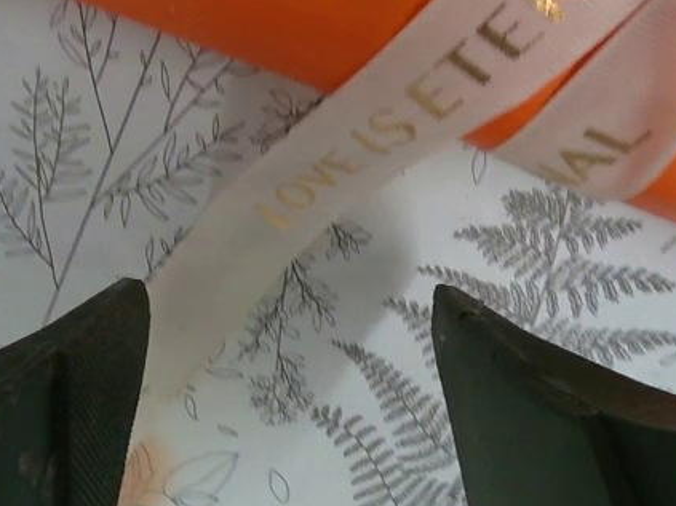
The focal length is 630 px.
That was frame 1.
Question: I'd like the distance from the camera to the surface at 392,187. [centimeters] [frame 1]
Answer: approx. 15.6cm

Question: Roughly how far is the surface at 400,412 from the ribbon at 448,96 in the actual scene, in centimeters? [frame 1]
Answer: approx. 10.3cm

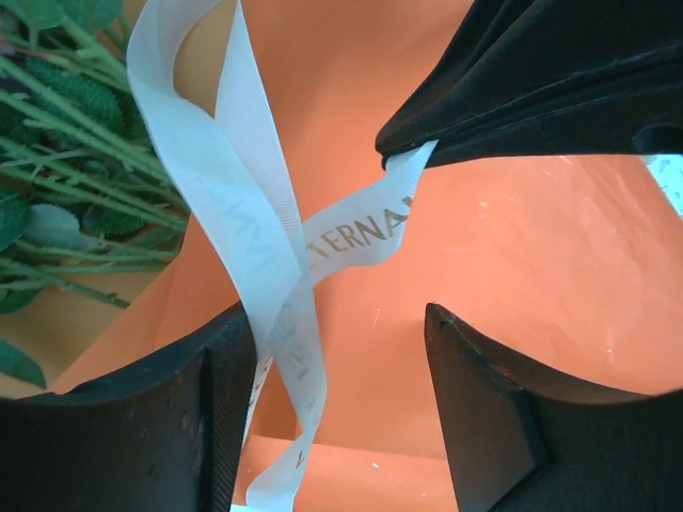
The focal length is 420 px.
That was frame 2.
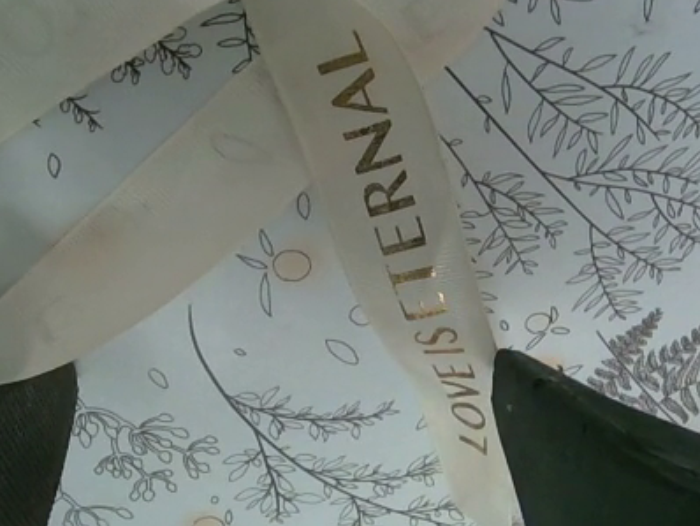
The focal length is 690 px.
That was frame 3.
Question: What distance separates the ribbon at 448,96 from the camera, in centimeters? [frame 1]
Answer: approx. 10.9cm

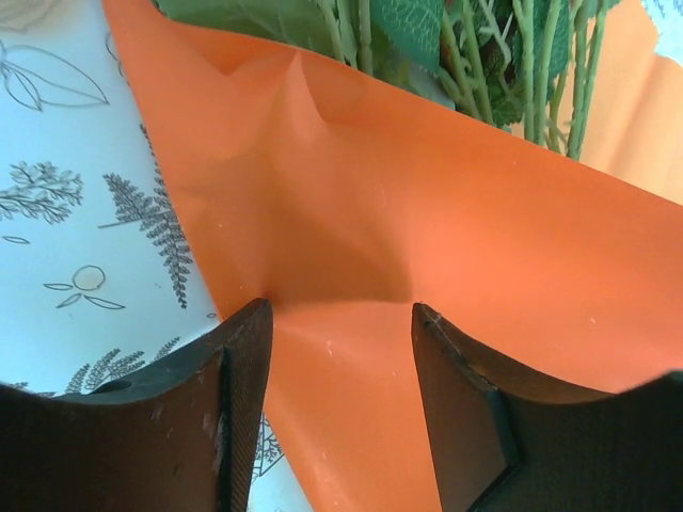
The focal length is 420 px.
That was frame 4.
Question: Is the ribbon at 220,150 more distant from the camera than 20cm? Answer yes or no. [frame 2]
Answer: no

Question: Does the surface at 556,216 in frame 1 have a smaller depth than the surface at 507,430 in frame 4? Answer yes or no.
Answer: no

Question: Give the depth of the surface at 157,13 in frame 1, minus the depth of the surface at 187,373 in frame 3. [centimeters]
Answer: -4.5cm

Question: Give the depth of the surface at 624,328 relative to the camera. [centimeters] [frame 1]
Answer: approx. 17.8cm

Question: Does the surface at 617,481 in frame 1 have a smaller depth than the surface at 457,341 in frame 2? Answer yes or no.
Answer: yes

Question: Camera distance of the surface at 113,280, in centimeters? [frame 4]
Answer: approx. 13.2cm

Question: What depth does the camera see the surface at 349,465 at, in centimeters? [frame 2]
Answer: approx. 20.3cm

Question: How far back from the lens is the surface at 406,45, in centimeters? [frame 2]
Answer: approx. 19.6cm

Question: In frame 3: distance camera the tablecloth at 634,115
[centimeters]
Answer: approx. 14.7cm

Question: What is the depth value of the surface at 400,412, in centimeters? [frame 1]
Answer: approx. 18.2cm

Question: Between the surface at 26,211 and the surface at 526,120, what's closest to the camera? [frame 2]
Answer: the surface at 526,120

